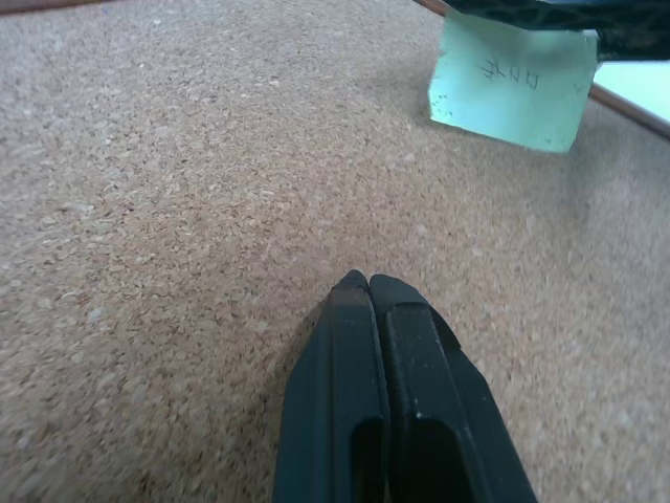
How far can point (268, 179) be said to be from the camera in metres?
0.13

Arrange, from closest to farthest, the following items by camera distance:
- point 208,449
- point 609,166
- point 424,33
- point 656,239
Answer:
point 208,449, point 656,239, point 609,166, point 424,33

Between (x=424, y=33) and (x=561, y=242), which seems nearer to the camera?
(x=561, y=242)

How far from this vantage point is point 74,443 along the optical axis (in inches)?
2.85

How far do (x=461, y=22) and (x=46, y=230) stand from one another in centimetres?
15.1

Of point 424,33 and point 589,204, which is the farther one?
point 424,33

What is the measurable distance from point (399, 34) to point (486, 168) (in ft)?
0.36

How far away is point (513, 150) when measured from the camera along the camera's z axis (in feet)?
0.57

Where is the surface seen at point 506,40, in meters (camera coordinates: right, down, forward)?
(0.065, -0.082, 0.154)

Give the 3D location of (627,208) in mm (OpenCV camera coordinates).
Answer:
(121, -20, 168)

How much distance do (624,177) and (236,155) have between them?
172 mm

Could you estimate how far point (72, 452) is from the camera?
0.235 ft

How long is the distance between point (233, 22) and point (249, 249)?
131mm

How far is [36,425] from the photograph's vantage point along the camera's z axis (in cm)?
7.3

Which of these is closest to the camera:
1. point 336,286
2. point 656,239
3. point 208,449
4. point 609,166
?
point 208,449

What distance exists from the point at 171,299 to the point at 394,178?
0.273ft

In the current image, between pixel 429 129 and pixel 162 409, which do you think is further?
pixel 429 129

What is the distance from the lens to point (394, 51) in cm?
20.6

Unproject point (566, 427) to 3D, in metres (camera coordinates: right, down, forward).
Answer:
(0.056, 0.041, 0.098)

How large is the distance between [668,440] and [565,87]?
129 millimetres

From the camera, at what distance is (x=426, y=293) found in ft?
0.37

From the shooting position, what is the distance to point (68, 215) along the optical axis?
10.1cm

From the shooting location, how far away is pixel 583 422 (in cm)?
10.0
